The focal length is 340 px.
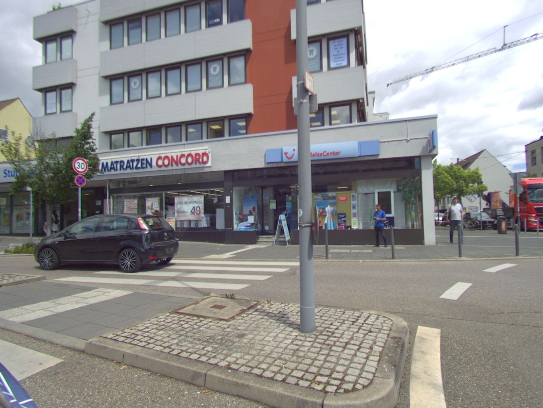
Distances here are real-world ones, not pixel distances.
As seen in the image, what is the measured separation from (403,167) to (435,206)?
1.95 m

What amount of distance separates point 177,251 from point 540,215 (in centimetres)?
2645

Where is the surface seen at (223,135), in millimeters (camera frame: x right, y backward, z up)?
(-2813, -19692, 3859)

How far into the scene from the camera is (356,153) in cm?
1409

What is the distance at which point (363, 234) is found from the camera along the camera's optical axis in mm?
14267

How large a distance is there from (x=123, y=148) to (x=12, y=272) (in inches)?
567

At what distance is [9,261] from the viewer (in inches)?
450

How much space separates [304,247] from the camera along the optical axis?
46.1 ft

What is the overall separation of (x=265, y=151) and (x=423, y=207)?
7.01 meters

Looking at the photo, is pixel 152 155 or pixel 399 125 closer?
pixel 399 125

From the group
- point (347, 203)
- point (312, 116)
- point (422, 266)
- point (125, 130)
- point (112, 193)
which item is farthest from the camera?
point (125, 130)

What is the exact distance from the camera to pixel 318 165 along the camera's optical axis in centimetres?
1522

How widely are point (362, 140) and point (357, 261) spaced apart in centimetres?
652

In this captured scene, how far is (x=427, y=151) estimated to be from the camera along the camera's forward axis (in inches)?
528

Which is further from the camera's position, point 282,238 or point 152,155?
point 152,155

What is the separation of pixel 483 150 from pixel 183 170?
73.1m

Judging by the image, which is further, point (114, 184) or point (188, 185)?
point (114, 184)

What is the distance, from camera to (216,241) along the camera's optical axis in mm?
16318

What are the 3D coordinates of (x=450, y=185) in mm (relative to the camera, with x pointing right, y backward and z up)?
(13534, -25832, 1329)

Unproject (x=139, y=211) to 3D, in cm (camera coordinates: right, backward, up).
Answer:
(-813, -2069, -45)

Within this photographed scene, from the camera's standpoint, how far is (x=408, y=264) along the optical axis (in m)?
8.86

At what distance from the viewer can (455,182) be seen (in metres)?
25.7

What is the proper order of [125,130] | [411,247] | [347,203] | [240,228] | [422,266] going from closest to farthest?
[422,266] → [411,247] → [347,203] → [240,228] → [125,130]
